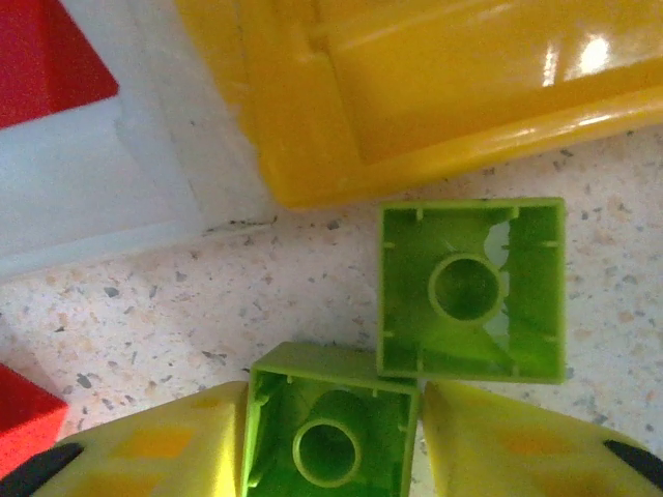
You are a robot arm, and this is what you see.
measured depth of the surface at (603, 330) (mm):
87
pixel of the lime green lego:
(332, 414)
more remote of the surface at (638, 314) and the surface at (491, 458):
surface at (638, 314)
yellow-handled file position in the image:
no yellow-handled file in view
